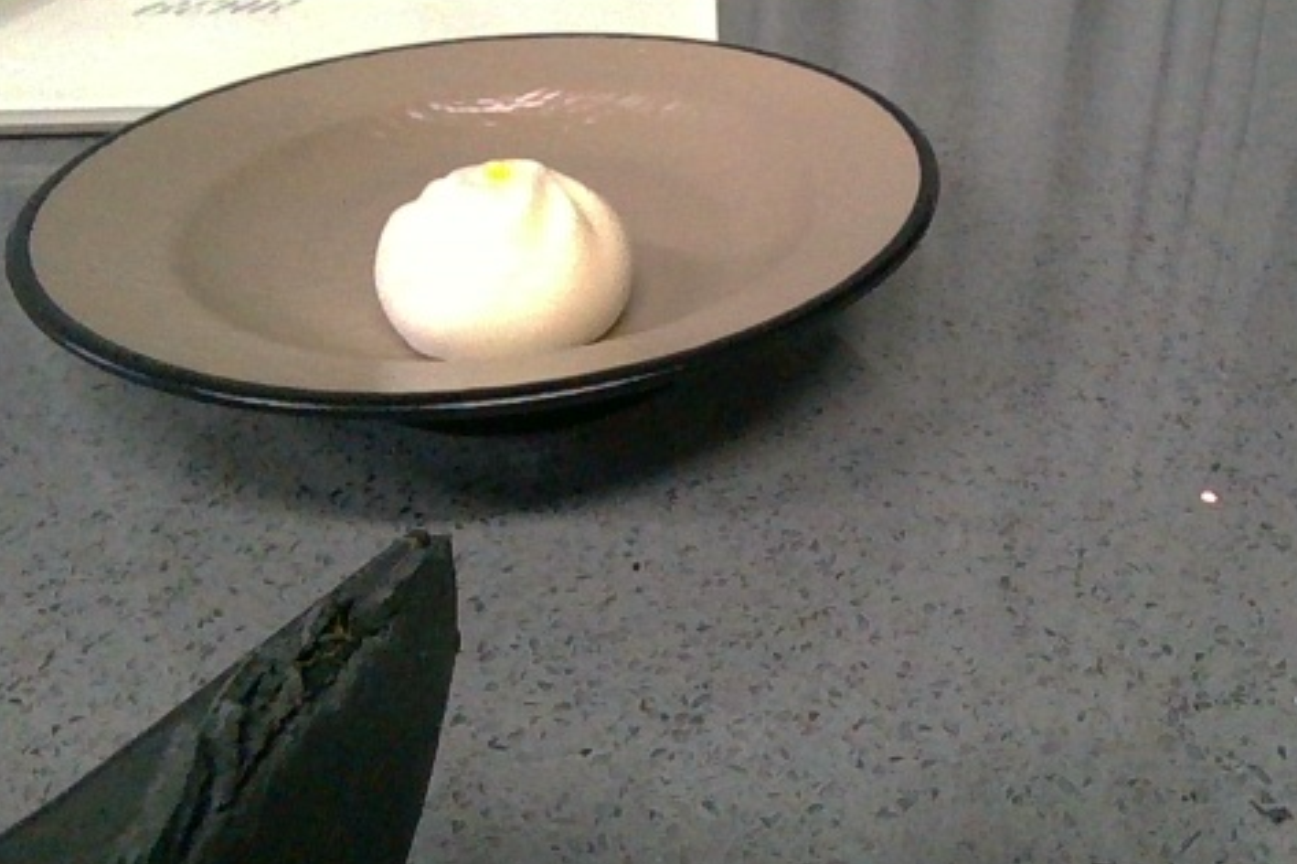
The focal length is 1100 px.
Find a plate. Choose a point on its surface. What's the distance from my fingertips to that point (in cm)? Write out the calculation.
Where the fingertips would meet: at (871, 568), depth ≈ 10.0 cm
Plate: at (196, 253), depth ≈ 28.0 cm
Ahead = object depth - fingertip depth = 28.0 - 10.0 = 18.0 cm
Right of the fingertips ≈ -16.0 cm
Down from the fingertips ≈ -4.0 cm
Distance = √(ahead² + right² + down²) = √(18.0² + (-16.0)² + (-4.0)²) = 24.4 cm
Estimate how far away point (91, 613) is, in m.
0.212
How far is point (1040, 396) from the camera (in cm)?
27.6
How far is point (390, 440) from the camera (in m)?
0.259
